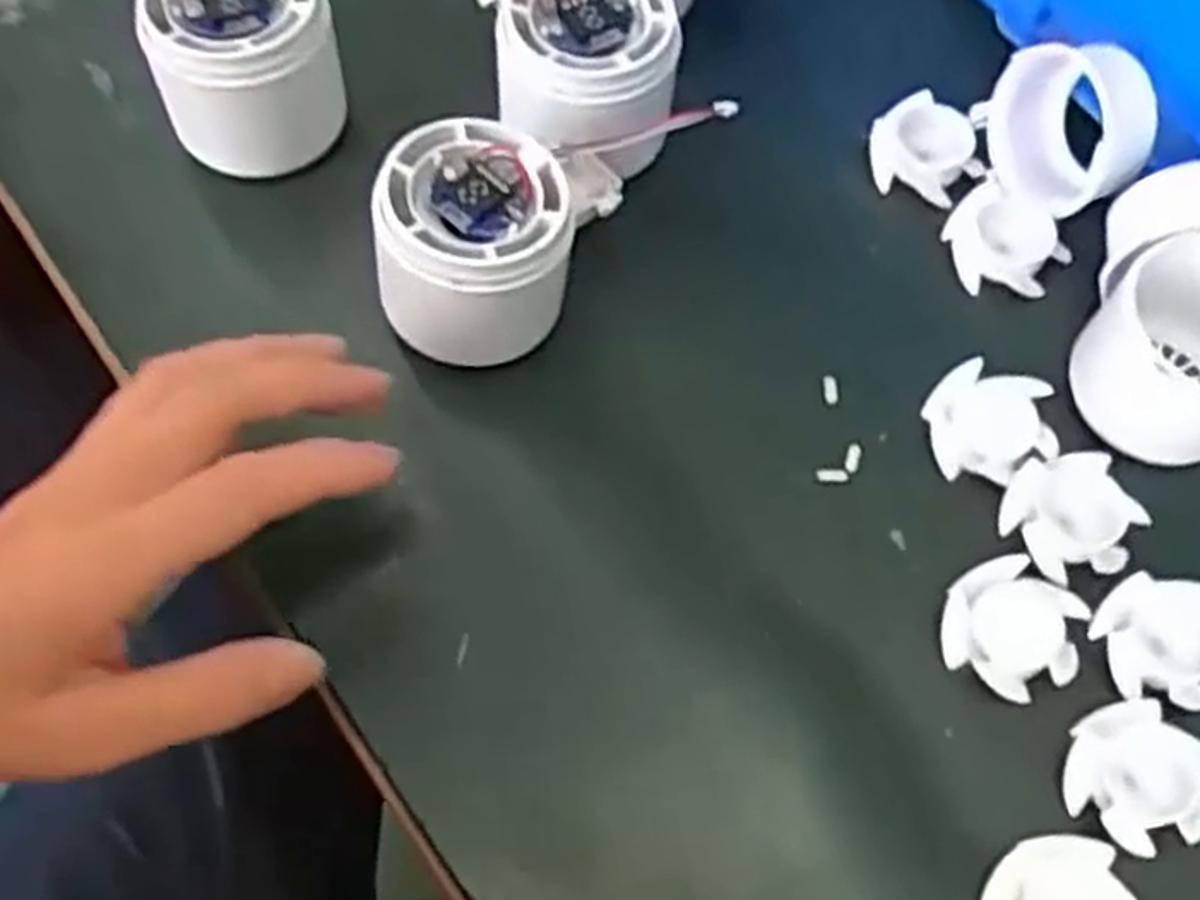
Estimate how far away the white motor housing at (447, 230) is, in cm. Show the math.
Edges: (472, 118), (472, 369)
Physical size ≈ 7.7 cm
Size in pixels = 369 - 118 = 251 px
Focal length ≈ 1160 px
Depth = focal length · physical size / size in pixels = 1160 · 7.7 / 251 = 35.6 cm
